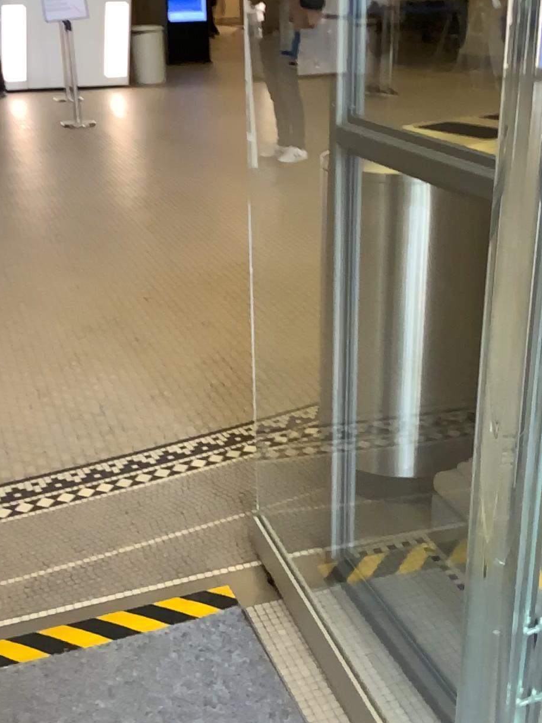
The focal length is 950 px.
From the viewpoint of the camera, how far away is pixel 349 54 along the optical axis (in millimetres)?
2034

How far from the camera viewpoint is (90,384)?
11.9 ft

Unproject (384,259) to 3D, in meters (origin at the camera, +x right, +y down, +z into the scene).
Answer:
(0.30, -0.27, 2.46)

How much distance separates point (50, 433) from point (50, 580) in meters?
0.86

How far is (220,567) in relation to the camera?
2529 mm

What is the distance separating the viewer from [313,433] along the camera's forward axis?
10.7ft

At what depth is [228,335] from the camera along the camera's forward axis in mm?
4066

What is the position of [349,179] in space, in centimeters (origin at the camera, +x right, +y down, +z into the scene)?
(18, -41, 212)

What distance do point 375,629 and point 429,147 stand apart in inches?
46.1

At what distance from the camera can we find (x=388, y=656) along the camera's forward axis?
219 cm

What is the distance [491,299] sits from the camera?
114 centimetres

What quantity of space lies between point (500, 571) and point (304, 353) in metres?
2.66

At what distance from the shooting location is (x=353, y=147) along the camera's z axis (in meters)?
2.00

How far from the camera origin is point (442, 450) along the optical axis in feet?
8.94

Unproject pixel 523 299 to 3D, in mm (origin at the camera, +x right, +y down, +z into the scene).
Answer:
(291, -72, 1099)

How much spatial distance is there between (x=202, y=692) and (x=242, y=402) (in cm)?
150
